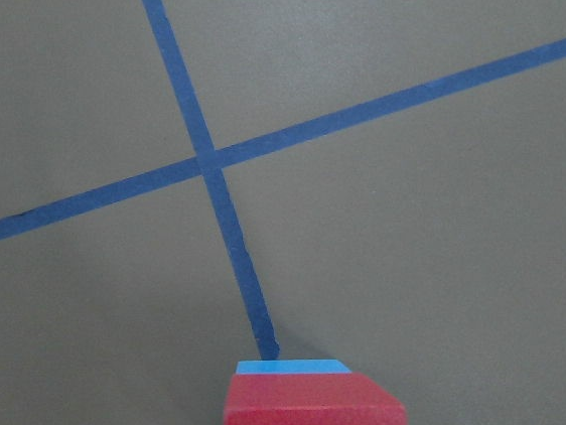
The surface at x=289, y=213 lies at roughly 0.25 m from the camera.
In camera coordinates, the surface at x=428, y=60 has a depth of 0.27 m.
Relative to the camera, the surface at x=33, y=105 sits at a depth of 0.25 m.
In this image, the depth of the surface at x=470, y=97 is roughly 0.27 m.
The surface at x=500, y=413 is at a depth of 0.24 m.
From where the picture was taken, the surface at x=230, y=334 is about 0.24 m away.
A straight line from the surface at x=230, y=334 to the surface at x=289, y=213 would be 0.07 m long.
